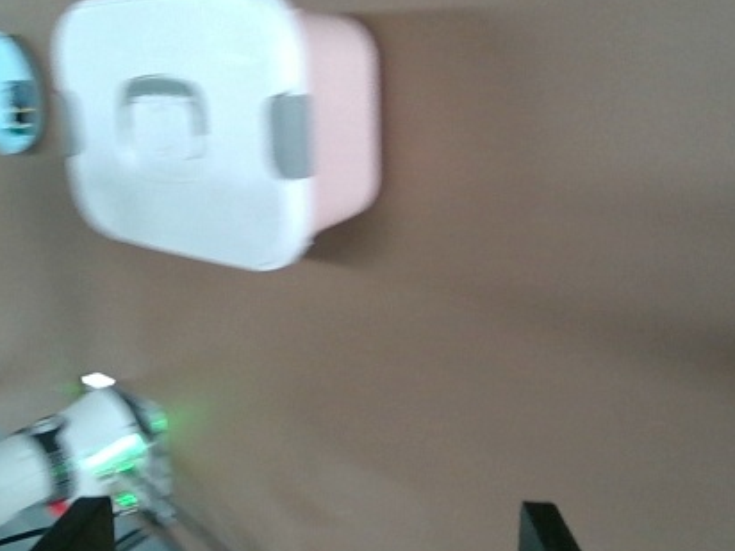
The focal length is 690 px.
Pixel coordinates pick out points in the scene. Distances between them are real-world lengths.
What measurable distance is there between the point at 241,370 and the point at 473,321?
365 mm

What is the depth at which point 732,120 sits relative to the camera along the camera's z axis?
0.489 metres

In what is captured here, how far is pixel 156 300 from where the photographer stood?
3.220ft

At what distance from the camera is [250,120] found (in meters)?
0.554

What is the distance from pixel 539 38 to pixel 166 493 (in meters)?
0.890

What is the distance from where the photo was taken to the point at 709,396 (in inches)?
21.60

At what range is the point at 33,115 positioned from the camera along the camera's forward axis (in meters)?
1.044

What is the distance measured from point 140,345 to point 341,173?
557 mm

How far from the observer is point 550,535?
12.9 cm

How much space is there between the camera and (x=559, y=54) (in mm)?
551

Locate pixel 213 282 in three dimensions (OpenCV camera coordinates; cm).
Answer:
(-19.9, 0.9, 89.1)

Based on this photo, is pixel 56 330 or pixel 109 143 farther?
pixel 56 330

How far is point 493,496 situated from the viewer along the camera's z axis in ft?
2.314

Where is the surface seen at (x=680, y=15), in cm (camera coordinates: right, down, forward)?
(22.5, -18.8, 49.1)

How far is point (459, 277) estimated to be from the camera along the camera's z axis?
2.175ft

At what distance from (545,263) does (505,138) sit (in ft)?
0.374

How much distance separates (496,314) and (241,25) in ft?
1.110

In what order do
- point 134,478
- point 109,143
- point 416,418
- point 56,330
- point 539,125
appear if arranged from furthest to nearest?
point 56,330 → point 134,478 → point 416,418 → point 109,143 → point 539,125

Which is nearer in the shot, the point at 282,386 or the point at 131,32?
the point at 131,32

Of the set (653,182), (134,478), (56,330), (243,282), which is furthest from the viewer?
(56,330)

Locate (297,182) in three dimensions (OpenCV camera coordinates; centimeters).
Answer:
(-5.7, -7.5, 55.6)

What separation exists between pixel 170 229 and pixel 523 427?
0.388m

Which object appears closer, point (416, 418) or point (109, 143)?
point (109, 143)
